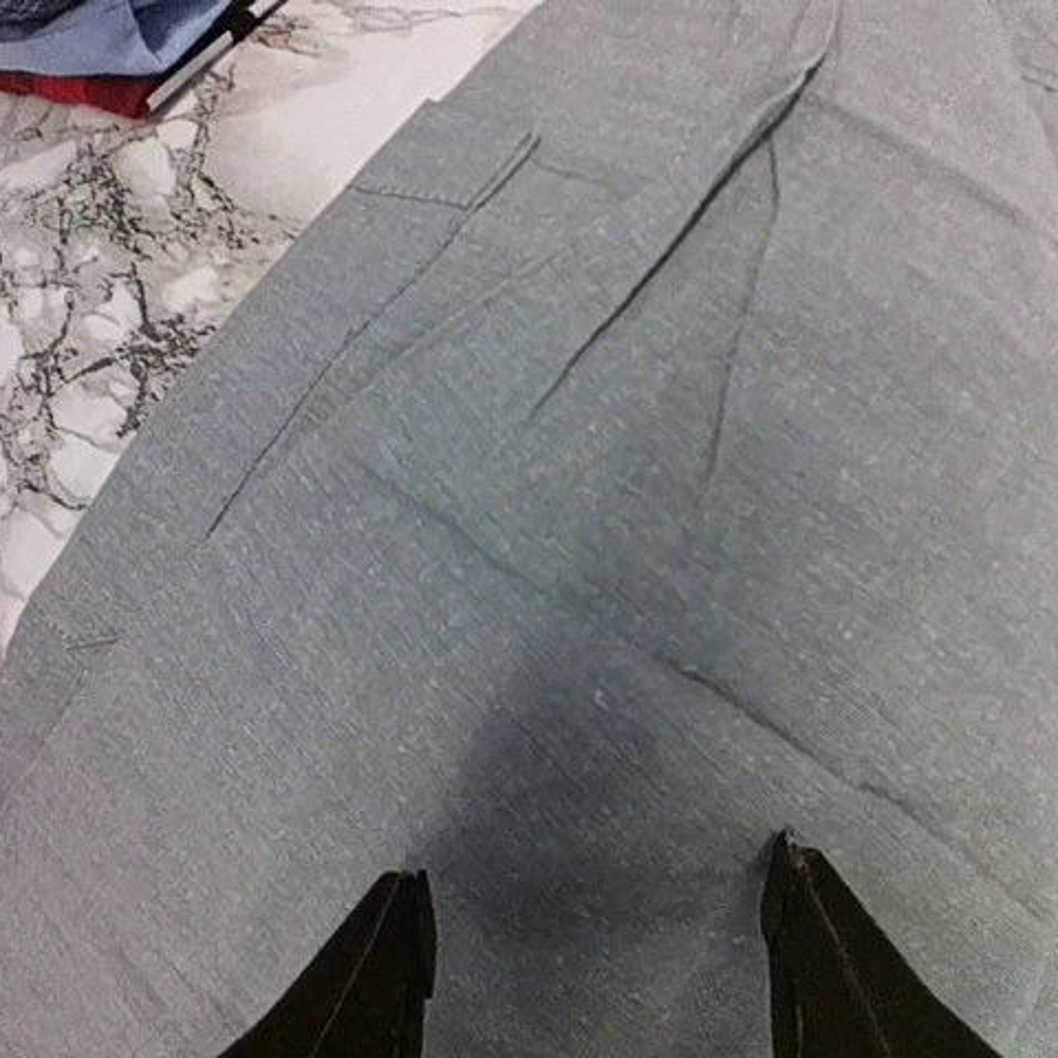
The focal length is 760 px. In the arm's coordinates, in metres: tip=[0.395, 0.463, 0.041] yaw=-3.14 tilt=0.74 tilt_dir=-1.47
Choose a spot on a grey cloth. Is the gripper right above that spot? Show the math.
Grey cloth: pixel (759, 430)
Spot straight below the gripper: (589, 885)
Gap right in the picture ≈ 0.031 m
Gap up in the picture ≈ 0.075 m
Picture right, in the arm's axes = (cos(yaw), sin(yaw)) = (cos(-3.14), sin(-3.14)) = (-1.000, -0.002)
Picture up, in the arm's axes = (-sin(yaw), cos(yaw)) = (0.002, -1.000)
Move = gap right * picture right + gap up * picture up = 0.031 * (-1.000, -0.002) + 0.075 * (0.002, -1.000) = (-0.031, -0.075) m
Target = tip + move = (0.395, 0.463) + (-0.031, -0.075) = (0.364, 0.388) m
Length of the move = sqrt((-0.031)^2 + (-0.075)^2) = 0.081 m
Lined up (within 0.02 m)? 0.081 >= 0.02, so no
